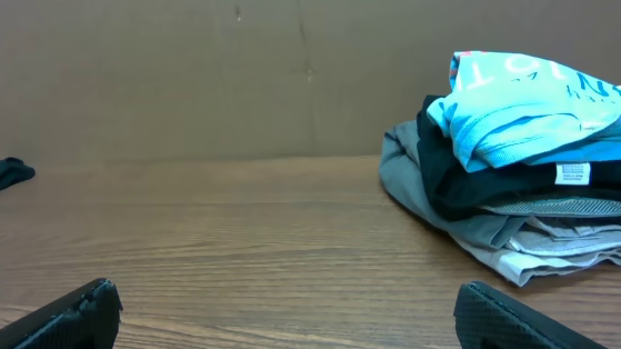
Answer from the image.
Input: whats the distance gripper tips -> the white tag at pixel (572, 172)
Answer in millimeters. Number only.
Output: 316
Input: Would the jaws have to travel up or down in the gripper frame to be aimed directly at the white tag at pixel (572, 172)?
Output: down
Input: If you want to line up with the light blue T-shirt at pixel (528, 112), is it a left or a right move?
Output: right
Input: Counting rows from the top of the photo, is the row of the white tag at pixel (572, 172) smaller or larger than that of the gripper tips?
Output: smaller
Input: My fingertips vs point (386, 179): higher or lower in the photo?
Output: lower
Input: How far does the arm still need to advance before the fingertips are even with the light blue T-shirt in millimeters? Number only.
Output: 242
